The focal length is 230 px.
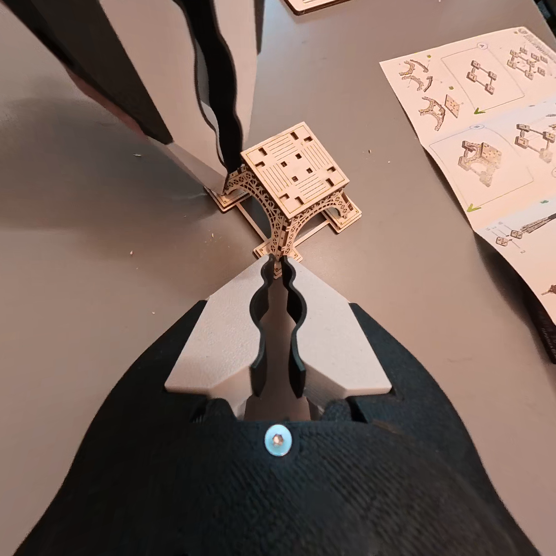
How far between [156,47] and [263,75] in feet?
0.518

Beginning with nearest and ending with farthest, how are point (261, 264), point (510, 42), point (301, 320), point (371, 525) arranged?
point (371, 525) → point (301, 320) → point (261, 264) → point (510, 42)

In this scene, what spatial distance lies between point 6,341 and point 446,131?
348 millimetres

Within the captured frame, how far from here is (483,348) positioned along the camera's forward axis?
0.169m

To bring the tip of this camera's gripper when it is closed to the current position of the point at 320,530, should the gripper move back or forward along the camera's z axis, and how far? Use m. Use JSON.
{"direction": "back", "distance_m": 0.114}

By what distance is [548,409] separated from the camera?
0.544 ft

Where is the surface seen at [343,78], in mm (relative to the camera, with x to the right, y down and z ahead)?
(58, -177, 207)

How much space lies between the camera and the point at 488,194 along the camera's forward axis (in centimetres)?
18.8

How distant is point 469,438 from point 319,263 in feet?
0.402

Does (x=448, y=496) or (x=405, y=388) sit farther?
(x=405, y=388)

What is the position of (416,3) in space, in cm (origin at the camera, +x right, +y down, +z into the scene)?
(14.5, -28.6, 24.3)

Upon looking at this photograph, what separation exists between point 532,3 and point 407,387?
1.593 ft

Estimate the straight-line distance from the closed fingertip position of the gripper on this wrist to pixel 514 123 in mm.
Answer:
231

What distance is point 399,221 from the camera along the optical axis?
0.183 meters

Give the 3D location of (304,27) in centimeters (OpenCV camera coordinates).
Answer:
(2.4, -23.0, 21.3)

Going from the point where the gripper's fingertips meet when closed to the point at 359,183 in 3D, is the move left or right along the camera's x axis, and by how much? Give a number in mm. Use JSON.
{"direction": "right", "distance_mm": 65}

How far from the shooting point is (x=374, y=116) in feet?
0.665

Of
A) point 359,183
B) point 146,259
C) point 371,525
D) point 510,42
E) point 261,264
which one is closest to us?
point 371,525

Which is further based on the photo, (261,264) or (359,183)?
(359,183)

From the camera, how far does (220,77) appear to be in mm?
108

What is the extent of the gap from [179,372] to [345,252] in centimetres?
13.7

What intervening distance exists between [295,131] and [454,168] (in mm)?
146

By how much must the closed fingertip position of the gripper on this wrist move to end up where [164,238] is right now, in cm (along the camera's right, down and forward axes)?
(-7.5, -1.1, 0.1)

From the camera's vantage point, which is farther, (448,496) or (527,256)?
(527,256)

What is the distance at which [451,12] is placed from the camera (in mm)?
248

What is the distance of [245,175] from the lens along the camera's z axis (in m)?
0.140

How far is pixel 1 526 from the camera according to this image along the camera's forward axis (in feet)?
0.365
